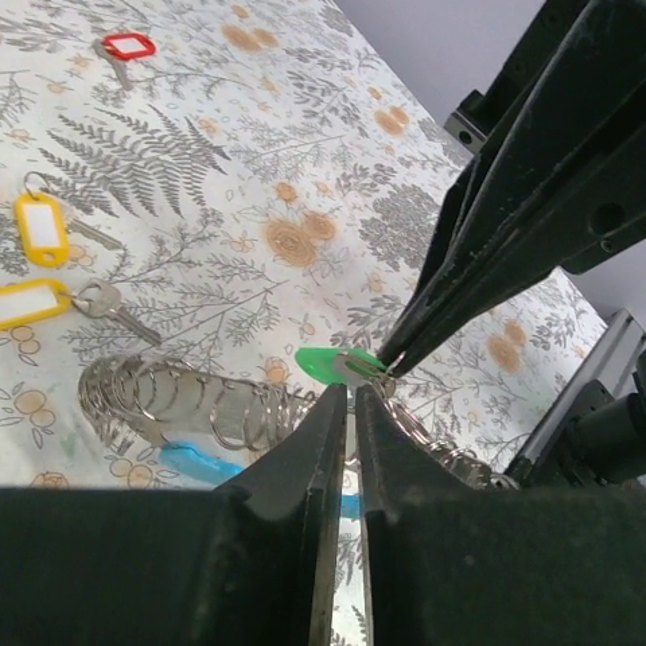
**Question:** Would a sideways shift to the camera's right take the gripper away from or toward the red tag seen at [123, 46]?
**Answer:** Away from.

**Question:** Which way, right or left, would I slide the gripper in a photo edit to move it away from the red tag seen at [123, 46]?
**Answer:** Right.

